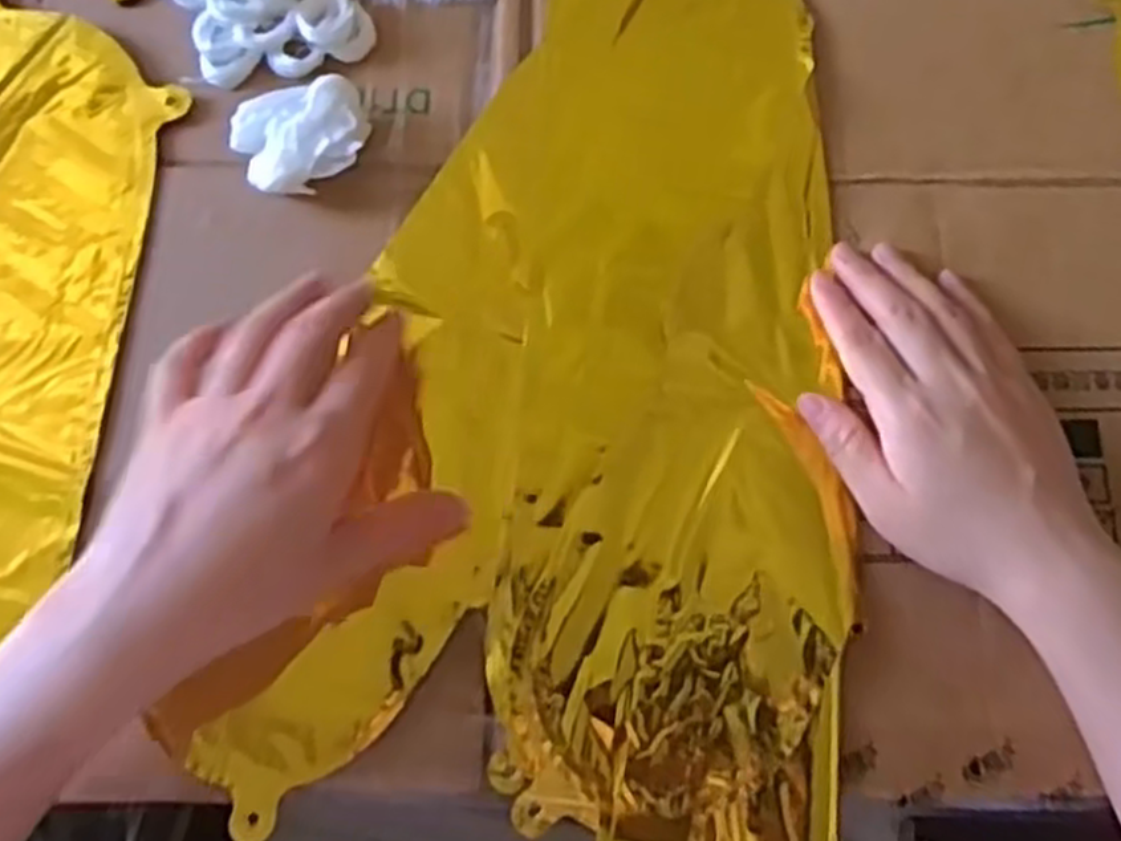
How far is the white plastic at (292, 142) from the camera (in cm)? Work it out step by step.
Edge pixels: (231, 150), (364, 101)
Actual span ≈ 6.0 cm
Span in the image = √((364 − 231)² + (150 − 101)²) = 142 px
Focal length ≈ 1050 px
Distance from the camera = focal length × actual span ÷ span in the image = 1050 × 6.0 ÷ 142 = 44.4 cm
